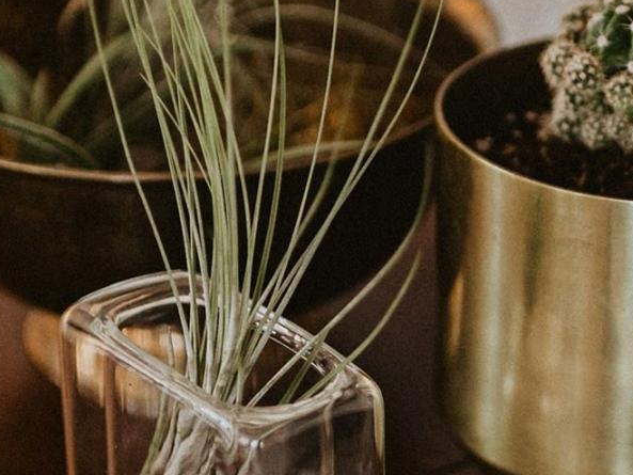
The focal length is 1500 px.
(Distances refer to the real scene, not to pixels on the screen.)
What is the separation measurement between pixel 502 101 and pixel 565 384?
0.15m

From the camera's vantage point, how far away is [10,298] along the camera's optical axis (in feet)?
2.62

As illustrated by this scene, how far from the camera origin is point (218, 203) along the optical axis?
517 mm

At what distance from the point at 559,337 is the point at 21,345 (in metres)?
0.33

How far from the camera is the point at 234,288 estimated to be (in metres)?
0.52

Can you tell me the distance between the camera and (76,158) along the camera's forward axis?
2.31 feet

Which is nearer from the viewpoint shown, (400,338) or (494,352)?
(494,352)

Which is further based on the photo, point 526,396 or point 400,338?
point 400,338

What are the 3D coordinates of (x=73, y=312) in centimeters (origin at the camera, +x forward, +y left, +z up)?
(55, 9, -3)

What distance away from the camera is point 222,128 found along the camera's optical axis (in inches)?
28.4

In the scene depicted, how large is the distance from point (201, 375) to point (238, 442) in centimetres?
5

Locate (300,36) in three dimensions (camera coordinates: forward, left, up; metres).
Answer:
(0.88, 0.01, 0.12)

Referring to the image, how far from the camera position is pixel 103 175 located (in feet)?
2.03

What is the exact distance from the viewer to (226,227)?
1.71 ft

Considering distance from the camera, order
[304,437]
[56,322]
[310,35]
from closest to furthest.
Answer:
[304,437], [56,322], [310,35]

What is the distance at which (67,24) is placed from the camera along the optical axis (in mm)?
882

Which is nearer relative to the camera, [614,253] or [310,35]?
[614,253]

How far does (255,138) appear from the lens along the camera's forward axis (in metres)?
0.75

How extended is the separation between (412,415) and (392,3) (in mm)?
256

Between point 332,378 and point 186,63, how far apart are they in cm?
12

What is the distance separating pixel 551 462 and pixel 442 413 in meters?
0.07

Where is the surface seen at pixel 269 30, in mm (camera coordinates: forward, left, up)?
(888, 28, 123)

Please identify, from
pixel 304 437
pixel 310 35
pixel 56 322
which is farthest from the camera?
pixel 310 35
